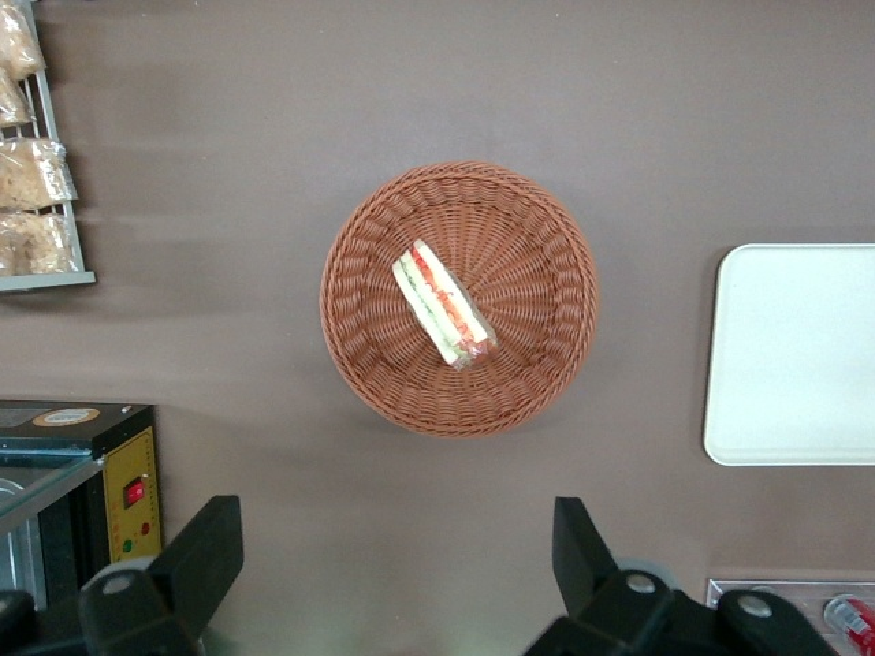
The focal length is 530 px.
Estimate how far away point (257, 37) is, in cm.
56.5
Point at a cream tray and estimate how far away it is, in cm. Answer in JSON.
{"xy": [793, 356], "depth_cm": 62.2}
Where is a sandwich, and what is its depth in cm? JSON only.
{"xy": [443, 305], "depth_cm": 51.8}
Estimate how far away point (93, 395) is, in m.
0.635
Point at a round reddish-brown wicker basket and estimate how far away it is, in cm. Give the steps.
Position in the image: (547, 260)
Endpoints: (361, 398), (556, 203)
Size in pixels = sqrt((556 - 361)^2 + (398 - 203)^2) = 276 px
Physical size ≈ 29.1 cm
Distance = focal length * physical size / size in pixels = 530 * 29.1 / 276 = 55.9 cm
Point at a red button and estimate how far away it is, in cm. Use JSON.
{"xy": [130, 492], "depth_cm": 58.9}
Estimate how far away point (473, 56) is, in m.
0.568
